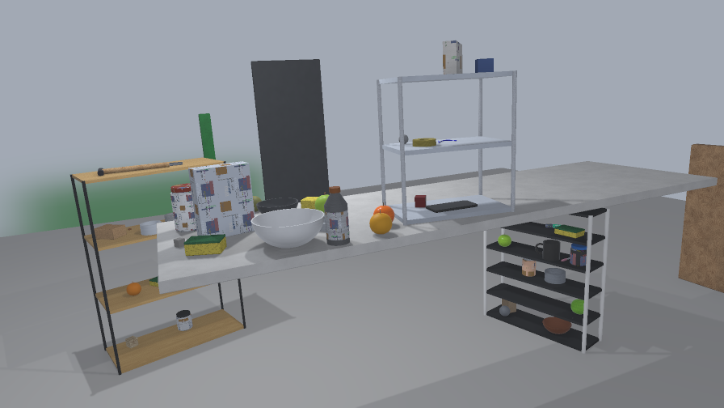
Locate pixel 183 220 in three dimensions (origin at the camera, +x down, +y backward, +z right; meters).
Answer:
(0.050, -1.457, -0.545)

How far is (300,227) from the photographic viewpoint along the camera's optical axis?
120.3 centimetres

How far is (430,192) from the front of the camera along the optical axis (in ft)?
6.042

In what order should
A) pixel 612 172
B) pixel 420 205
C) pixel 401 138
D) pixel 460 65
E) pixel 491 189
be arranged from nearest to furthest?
pixel 401 138
pixel 460 65
pixel 420 205
pixel 491 189
pixel 612 172

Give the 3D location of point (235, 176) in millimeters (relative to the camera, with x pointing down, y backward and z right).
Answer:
(-81, -1385, -366)

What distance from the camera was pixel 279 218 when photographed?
4.502ft

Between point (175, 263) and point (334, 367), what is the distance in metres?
1.259

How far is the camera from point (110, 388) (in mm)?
2180

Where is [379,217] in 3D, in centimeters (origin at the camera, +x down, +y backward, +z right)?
(3.6, -131.0, 4.8)

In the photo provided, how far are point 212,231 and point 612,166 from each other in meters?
1.762

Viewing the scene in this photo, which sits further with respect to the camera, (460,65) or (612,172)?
(612,172)

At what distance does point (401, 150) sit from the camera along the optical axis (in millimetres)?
1360

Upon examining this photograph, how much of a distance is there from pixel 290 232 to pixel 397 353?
1351 mm

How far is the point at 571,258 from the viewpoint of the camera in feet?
7.331

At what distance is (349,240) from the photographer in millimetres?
1279

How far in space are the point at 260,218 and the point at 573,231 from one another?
154.6 cm

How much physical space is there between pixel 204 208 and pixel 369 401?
1.124 metres

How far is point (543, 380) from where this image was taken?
2049 mm

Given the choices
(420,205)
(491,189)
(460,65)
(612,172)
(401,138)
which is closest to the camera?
(401,138)

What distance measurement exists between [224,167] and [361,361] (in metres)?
1.310

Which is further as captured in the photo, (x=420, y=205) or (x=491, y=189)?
(x=491, y=189)

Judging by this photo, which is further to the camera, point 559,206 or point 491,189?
point 491,189

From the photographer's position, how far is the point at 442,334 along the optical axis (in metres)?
2.481
